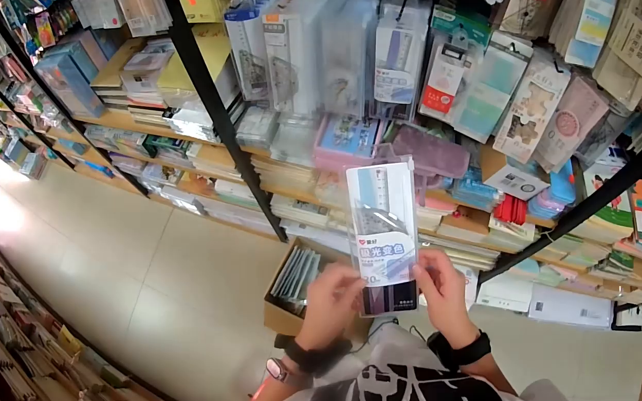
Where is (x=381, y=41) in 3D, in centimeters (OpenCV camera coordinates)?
(10.0, -26.9, 48.2)

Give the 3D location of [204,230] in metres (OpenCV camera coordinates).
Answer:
(-0.608, 0.153, 1.580)

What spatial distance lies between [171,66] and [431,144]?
67.4cm

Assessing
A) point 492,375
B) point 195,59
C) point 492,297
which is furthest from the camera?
point 492,297

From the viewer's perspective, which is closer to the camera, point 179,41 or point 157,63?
point 179,41

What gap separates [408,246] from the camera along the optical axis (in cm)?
38.8

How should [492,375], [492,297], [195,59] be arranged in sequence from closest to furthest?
[492,375] < [195,59] < [492,297]

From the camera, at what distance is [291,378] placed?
36.6cm

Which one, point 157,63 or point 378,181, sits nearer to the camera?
point 378,181

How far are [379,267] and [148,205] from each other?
1661 millimetres

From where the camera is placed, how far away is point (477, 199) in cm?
67.3

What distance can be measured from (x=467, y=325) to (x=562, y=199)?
0.462 meters

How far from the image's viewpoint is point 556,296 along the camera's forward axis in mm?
1196

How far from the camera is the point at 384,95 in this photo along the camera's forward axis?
0.575 m

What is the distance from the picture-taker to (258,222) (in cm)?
138.8

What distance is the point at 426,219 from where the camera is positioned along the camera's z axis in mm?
863

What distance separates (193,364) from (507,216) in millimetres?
1300

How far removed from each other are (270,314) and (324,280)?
930 millimetres

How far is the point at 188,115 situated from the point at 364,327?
102.8 centimetres

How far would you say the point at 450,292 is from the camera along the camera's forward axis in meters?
0.368

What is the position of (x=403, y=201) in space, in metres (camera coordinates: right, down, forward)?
(0.100, 0.001, 0.375)

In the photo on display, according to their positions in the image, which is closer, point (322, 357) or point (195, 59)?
point (322, 357)

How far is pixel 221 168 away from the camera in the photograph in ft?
3.357
